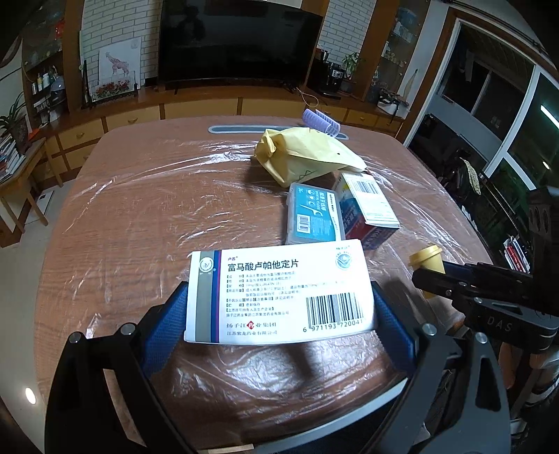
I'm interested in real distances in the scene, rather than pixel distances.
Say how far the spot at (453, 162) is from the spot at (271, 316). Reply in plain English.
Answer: The 3D distance between the spot at (453, 162) and the spot at (271, 316) comes to 203.2cm.
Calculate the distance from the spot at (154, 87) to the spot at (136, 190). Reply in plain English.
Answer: The spot at (154, 87) and the spot at (136, 190) are 178.9cm apart.
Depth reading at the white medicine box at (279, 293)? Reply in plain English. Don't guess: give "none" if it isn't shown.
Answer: From the lens, the white medicine box at (279, 293) is about 9.2cm away.
